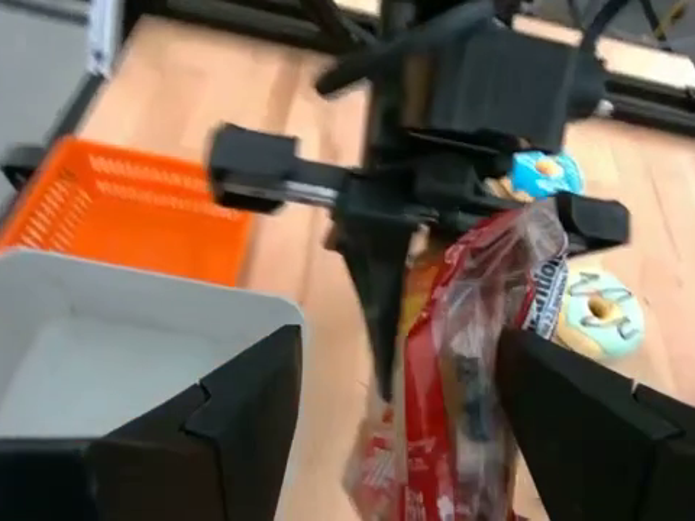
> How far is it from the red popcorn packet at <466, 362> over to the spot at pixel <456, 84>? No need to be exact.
Around 9 centimetres.
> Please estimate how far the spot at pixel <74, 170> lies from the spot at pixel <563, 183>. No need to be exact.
Around 42 centimetres.
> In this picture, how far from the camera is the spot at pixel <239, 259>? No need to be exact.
Around 37 centimetres.
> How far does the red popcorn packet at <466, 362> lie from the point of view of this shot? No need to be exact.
Around 10 centimetres.
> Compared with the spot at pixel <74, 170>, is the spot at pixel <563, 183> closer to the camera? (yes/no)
No.
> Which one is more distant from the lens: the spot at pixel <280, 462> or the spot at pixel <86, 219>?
The spot at pixel <86, 219>.
